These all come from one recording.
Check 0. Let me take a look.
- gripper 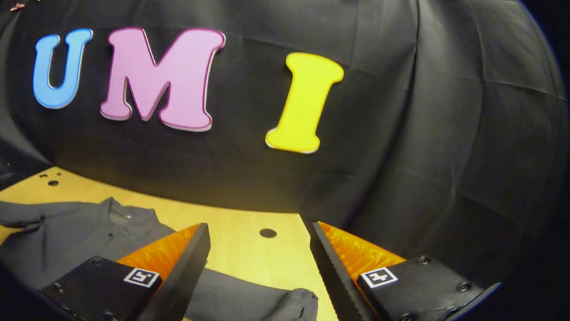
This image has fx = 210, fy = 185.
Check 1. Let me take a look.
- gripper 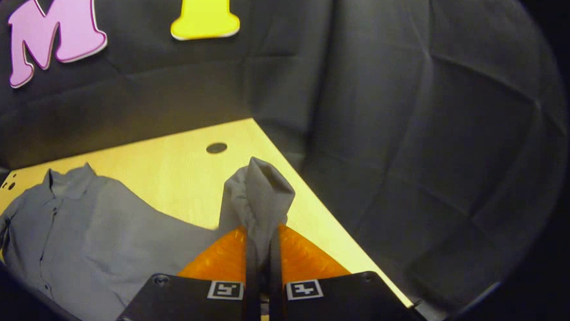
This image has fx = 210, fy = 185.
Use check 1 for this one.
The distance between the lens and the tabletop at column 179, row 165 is 16.7 in.
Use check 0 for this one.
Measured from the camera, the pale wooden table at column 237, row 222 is 25.0 in away.
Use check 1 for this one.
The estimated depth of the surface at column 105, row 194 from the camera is 11.5 in.
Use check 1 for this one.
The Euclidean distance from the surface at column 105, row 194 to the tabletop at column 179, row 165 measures 7.4 in.
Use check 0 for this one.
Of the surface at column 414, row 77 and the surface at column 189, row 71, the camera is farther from the surface at column 414, row 77.
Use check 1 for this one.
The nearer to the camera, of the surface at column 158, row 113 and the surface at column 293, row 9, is the surface at column 293, row 9.
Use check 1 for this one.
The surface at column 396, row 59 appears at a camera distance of 14.7 in.
